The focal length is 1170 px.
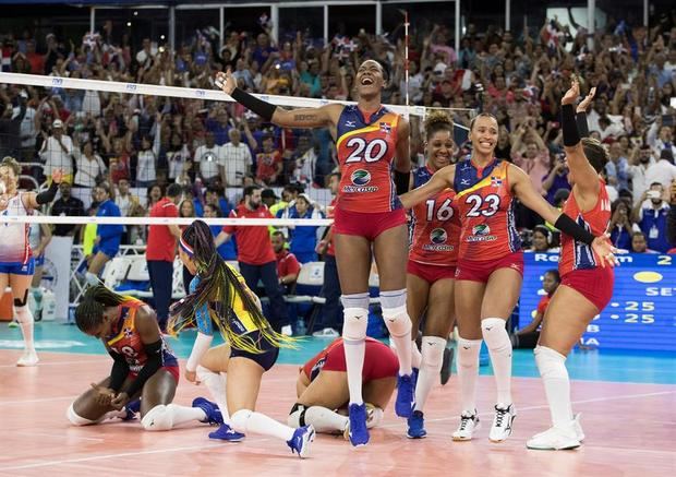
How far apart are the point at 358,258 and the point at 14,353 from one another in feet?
25.5

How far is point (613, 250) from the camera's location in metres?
7.18

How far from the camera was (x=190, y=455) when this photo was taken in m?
7.10

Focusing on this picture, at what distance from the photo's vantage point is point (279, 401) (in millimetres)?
9836

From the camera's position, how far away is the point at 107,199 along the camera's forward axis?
17.9 m

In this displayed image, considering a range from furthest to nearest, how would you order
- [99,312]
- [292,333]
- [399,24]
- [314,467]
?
[399,24] → [292,333] → [99,312] → [314,467]

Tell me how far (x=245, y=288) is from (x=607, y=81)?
14173mm

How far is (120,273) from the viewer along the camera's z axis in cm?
1892

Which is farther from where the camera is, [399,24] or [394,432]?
[399,24]

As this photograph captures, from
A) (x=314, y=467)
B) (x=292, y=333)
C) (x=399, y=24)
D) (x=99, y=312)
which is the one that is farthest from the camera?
(x=399, y=24)

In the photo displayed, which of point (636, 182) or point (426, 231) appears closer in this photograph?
point (426, 231)

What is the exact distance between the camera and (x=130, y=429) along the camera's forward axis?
827 cm

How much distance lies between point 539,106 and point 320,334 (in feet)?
20.1

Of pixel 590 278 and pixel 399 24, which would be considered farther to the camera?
pixel 399 24

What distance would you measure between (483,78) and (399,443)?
1510 centimetres

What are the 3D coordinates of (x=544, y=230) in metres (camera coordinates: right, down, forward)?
(2.85, -0.11, 16.06)

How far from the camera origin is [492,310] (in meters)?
7.58

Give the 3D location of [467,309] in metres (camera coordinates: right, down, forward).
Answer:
(0.86, 0.47, 7.80)

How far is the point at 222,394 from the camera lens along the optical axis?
8.13 m

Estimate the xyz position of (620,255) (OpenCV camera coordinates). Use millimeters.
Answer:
(3718, 229, 15328)

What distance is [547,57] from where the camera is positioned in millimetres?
21844

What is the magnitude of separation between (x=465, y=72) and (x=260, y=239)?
766 cm

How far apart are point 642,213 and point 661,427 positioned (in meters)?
8.60
